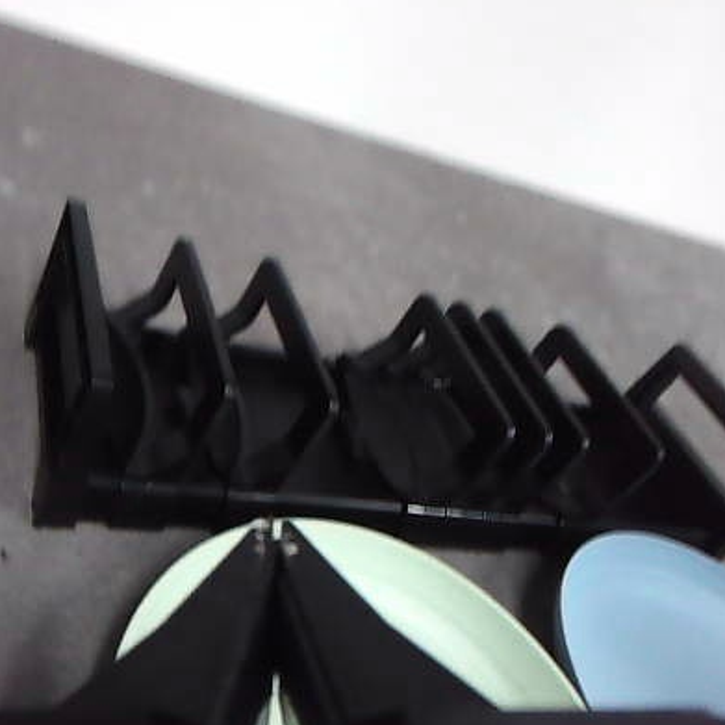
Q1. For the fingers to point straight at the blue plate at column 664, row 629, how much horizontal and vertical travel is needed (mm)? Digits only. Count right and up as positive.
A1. (203, -204)

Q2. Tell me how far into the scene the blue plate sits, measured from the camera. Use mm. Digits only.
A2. 439

